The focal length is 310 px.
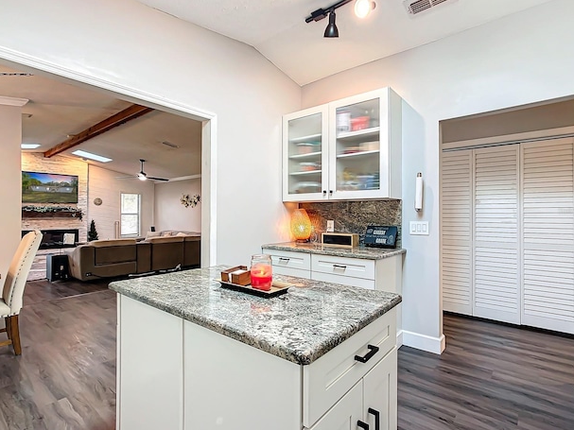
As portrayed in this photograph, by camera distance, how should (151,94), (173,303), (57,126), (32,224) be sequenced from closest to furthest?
(173,303)
(151,94)
(57,126)
(32,224)

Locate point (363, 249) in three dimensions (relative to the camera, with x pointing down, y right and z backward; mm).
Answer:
(322, 726, -2966)

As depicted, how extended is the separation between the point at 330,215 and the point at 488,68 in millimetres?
1924

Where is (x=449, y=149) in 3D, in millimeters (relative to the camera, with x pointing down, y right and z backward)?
(-778, 1940, -3705)

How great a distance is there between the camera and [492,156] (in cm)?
342

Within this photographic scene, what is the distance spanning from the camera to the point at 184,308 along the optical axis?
115 cm

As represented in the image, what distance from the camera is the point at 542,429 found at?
1780mm

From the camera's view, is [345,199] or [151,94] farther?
[345,199]

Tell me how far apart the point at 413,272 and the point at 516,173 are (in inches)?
64.7

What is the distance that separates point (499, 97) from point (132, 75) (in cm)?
276

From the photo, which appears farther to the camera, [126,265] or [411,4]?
[126,265]

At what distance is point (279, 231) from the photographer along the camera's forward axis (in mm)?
3428

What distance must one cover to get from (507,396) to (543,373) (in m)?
0.55

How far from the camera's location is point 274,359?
866 mm

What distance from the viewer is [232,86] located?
9.50ft

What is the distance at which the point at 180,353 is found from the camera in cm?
117

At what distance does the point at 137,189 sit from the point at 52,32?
30.5 feet

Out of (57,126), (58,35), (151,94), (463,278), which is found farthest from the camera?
(57,126)

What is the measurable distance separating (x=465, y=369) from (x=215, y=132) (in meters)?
2.82

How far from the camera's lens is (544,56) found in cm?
223

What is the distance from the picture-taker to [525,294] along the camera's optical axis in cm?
324

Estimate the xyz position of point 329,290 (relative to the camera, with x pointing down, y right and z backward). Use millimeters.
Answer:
(343, 193, -1425)
